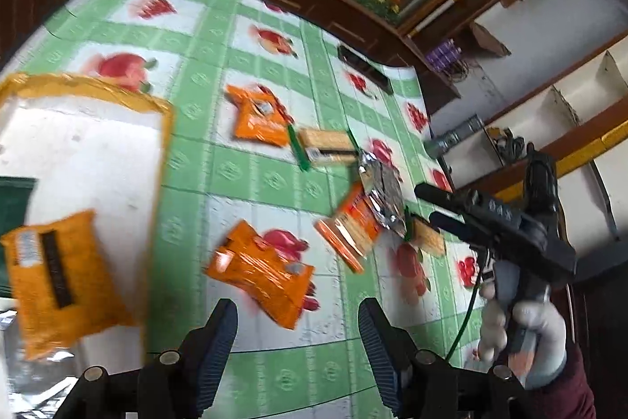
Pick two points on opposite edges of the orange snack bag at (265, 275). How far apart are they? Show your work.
Physical size ≈ 8.6 cm
Edge pixels: (221, 245), (303, 301)
Apparent size = √((303 − 221)² + (301 − 245)²) = 99 px
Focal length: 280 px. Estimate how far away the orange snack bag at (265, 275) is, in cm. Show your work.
Distance = focal length × physical size / apparent size = 280 × 8.6 / 99 = 24.3 cm
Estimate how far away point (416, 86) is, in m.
0.583
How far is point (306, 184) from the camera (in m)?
0.298
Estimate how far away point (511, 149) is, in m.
1.044
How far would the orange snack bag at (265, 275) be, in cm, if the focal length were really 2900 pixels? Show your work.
Distance = focal length × physical size / apparent size = 2900 × 8.6 / 99 = 251.9 cm
